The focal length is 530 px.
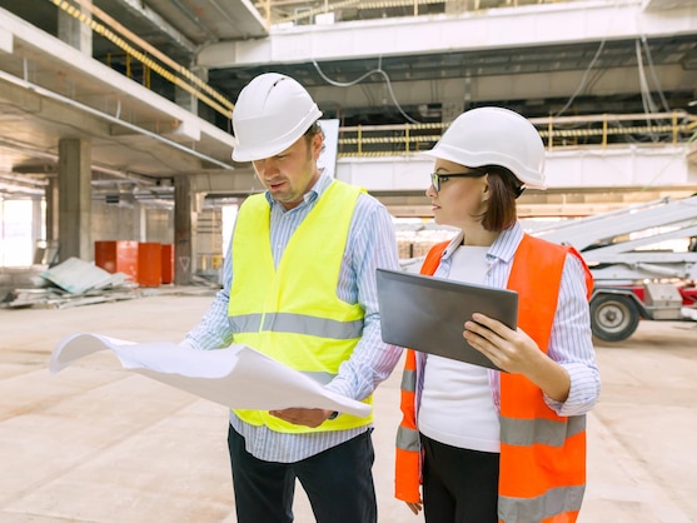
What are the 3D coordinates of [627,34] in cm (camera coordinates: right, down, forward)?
(771, -628, 1494)

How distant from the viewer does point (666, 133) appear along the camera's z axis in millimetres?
17638

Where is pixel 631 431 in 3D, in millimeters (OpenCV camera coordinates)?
(2282, 1370, 4365)

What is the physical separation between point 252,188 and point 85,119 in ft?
23.3

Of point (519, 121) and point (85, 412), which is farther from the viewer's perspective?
point (85, 412)

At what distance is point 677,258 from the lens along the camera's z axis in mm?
7984

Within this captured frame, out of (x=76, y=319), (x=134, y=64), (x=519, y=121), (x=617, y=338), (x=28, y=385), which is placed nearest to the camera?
(x=519, y=121)

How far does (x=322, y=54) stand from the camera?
653 inches

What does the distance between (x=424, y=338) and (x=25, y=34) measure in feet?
35.3

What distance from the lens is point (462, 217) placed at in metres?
1.51

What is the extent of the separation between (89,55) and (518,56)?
1310 centimetres

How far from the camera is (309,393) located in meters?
1.13

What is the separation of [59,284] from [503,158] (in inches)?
559

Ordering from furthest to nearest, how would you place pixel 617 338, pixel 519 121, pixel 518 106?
pixel 518 106 > pixel 617 338 > pixel 519 121

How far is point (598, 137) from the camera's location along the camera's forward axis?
20805 mm

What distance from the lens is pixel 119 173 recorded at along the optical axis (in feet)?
70.9

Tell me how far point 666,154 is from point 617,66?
558cm

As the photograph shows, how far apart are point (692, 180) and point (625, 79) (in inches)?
240

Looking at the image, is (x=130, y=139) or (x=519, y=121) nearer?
(x=519, y=121)

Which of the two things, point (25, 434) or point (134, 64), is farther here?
point (134, 64)

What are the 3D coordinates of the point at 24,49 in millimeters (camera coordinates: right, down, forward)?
(-6115, -4002, 9824)

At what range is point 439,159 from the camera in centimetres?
150

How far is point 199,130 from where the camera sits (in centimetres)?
1591
